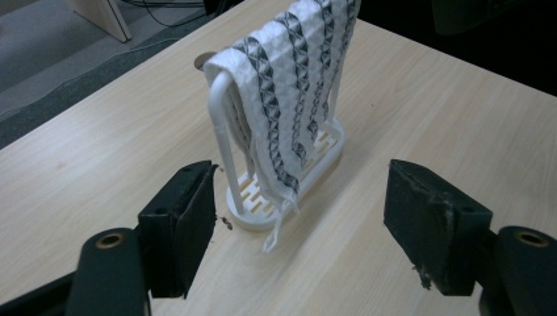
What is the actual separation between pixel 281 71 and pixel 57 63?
5.819 feet

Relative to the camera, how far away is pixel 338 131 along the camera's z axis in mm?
342

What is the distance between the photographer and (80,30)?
1616 mm

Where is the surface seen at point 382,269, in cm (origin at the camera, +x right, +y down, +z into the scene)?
(10.2, 10.8, 27.8)

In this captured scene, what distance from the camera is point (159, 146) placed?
362mm

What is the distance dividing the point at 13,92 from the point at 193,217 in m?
1.781

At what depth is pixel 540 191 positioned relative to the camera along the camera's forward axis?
0.322 meters

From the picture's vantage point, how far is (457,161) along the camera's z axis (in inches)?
13.59

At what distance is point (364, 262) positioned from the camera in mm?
281

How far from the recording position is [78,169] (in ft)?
1.129

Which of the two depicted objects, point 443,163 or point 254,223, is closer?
point 254,223

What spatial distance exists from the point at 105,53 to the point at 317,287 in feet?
5.573

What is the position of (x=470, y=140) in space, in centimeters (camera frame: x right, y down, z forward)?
(24.7, -2.3, 36.3)

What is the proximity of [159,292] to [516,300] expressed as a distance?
0.249ft

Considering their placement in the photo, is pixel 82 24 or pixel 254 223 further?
pixel 82 24

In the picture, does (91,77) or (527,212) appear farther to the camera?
(91,77)

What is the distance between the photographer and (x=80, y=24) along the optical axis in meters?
1.648

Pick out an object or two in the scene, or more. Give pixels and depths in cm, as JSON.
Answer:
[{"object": "cloth", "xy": [289, 99], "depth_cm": 18.8}]
